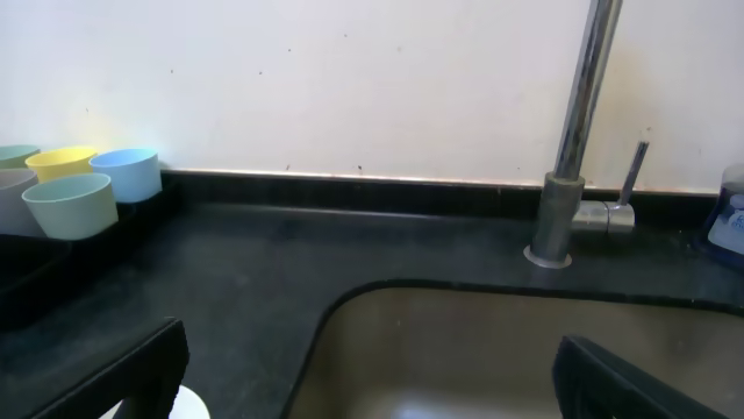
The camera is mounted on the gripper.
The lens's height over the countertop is 24.1 centimeters.
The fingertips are 16.8 centimeters off the countertop.
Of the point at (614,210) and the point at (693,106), the point at (614,210) is lower.
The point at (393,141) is 9.6 centimeters above the countertop.
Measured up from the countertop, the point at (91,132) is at 10.0 centimeters.
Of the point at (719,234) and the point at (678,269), the point at (678,269) is lower.
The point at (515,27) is 22.4 centimeters above the countertop.
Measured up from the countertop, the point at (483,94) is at 15.4 centimeters.
